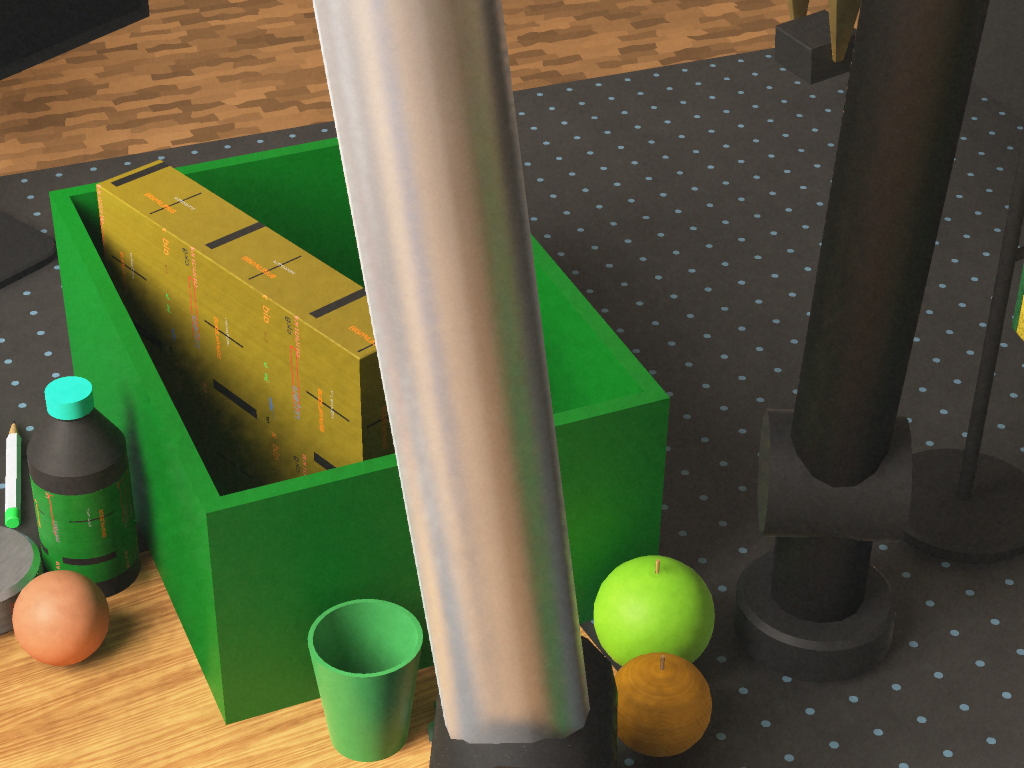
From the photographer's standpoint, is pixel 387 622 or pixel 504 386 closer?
pixel 504 386

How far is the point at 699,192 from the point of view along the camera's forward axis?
1805 mm

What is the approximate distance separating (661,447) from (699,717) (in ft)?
0.572

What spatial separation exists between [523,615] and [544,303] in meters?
0.424

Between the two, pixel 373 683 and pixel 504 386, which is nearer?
pixel 504 386

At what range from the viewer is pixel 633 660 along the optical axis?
122.7 centimetres

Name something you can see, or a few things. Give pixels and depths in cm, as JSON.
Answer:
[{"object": "cup", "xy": [371, 699], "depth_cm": 118.4}, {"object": "box", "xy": [244, 332], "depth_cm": 132.9}]

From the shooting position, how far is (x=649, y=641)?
1.248 meters

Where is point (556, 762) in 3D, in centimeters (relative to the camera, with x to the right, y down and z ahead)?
(2.3, 19.6, 103.4)

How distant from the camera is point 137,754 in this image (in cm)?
122.7

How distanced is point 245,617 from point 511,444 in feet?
1.093

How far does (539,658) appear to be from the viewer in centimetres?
101.3

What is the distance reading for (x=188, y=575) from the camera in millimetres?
1255

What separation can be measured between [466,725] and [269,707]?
0.818 feet

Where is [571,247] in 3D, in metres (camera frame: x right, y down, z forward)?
(0.051, -0.118, 1.724)

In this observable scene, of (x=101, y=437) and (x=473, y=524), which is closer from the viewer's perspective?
(x=473, y=524)

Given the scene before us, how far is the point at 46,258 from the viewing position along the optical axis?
168.2cm

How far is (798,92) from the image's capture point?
1.969 meters
